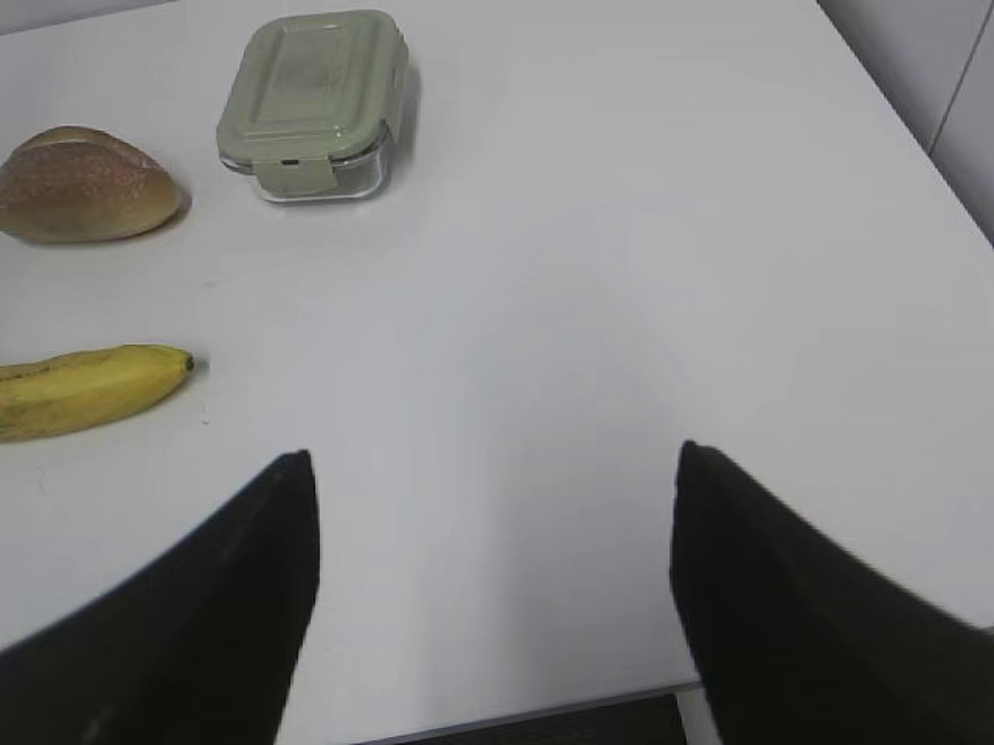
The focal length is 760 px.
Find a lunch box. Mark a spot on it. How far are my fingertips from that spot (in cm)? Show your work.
Where the fingertips would meet: pixel (493, 504), depth: about 12.1 cm
Lunch box: pixel (314, 103), depth: about 44.9 cm
Ahead = object depth - fingertip depth = 44.9 - 12.1 = 32.8 cm
Right of the fingertips: about -10.8 cm
Down from the fingertips: about -16.7 cm
Straight-line distance = sqrt(ahead^2 + right^2 + down^2) = sqrt(32.8^2 + (-10.8)^2 + (-16.7)^2) = 38.4 cm
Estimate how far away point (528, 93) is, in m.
0.523
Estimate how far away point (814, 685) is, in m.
0.074
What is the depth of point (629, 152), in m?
0.480
